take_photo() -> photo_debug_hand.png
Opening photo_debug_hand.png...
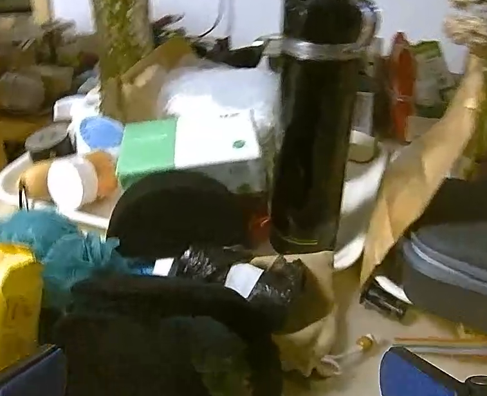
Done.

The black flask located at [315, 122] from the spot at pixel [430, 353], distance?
20.6 cm.

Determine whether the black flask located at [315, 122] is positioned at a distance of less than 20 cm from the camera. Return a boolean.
False

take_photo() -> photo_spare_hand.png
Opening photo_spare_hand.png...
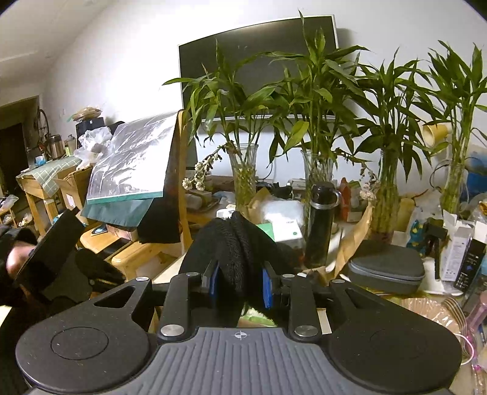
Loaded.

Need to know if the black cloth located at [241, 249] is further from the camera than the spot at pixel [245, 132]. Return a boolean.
False

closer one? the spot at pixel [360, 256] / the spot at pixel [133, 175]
The spot at pixel [360, 256].

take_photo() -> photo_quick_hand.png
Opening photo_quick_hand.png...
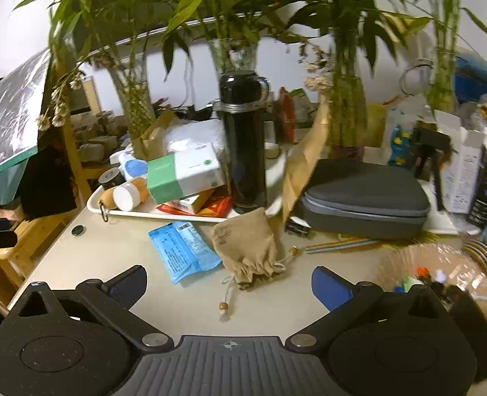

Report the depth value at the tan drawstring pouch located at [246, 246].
38.9 cm.

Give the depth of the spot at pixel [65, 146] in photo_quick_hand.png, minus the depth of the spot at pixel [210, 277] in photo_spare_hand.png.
57.7 cm.

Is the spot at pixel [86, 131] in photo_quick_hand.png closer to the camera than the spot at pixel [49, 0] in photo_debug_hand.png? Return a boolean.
True

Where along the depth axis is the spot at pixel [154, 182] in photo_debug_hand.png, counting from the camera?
41.9 cm.

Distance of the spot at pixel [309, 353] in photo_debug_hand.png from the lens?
33.3 cm.

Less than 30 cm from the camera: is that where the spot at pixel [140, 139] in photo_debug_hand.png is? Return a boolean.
False

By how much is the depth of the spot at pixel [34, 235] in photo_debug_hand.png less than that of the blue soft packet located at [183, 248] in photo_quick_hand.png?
7.2 cm.

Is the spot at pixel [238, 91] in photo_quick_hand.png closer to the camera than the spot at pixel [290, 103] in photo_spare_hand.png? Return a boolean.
True

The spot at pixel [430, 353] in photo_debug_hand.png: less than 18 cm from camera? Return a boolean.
False

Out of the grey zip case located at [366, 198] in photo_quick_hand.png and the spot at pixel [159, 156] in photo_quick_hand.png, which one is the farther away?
The spot at pixel [159, 156] in photo_quick_hand.png.

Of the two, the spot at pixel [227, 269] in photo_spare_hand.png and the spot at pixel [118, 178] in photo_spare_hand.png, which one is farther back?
The spot at pixel [118, 178] in photo_spare_hand.png.

